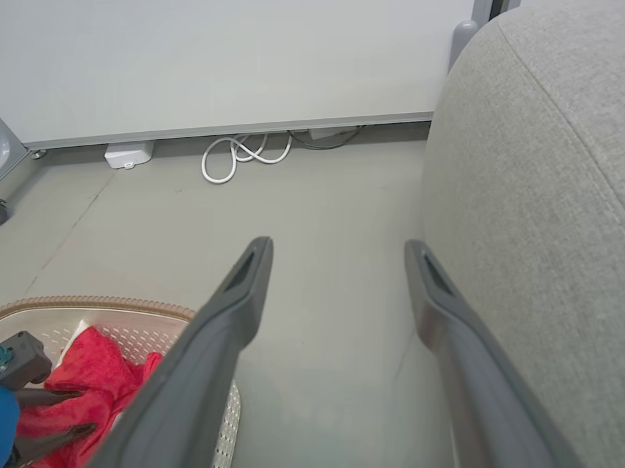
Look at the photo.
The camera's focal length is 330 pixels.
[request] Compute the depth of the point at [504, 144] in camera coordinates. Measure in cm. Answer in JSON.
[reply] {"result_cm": 19.2}
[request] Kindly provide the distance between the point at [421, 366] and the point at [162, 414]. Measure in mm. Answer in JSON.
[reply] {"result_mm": 406}
